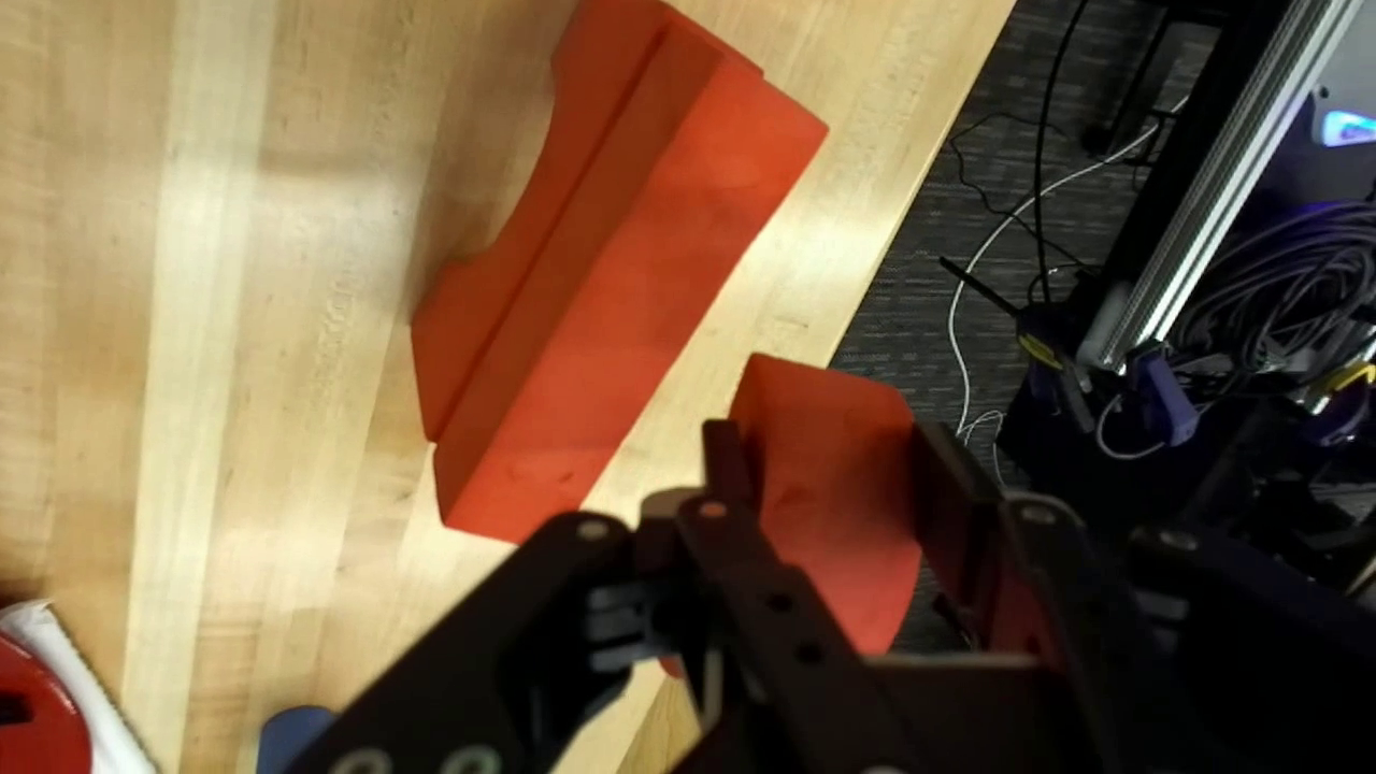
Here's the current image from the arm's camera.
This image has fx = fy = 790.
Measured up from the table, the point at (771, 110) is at 11.7 centimetres.
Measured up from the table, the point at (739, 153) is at 11.6 centimetres.
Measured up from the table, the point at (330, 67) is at 0.0 centimetres.
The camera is 29.0 centimetres above the table.
